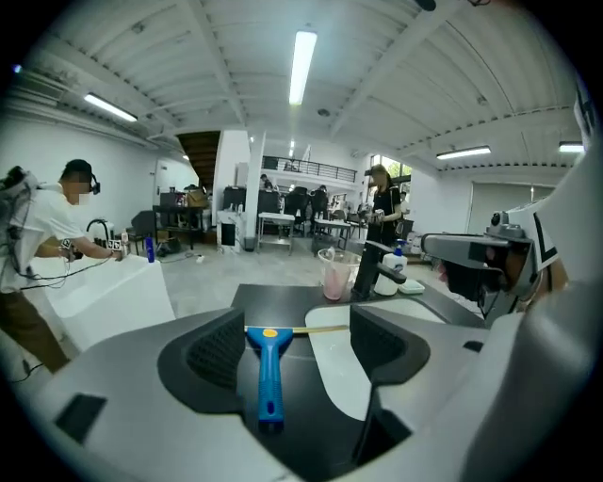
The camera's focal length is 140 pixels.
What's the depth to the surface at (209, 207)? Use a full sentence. In camera coordinates, the surface at (209, 207) has a depth of 358 cm.
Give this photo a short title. Robot gripper in a busy workshop
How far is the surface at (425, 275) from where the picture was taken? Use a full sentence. In this image, the depth of the surface at (425, 275) is roughly 301 cm.
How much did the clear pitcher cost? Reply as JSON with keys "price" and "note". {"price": null, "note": "The photo can't show what it cost."}
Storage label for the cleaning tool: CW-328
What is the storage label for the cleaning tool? CW-328
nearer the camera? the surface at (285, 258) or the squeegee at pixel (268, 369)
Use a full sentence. In this photo, of the surface at (285, 258) and the squeegee at pixel (268, 369), the one closer to the camera is the squeegee at pixel (268, 369).
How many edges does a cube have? A cube has twelve edges.
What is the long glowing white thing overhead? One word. Light
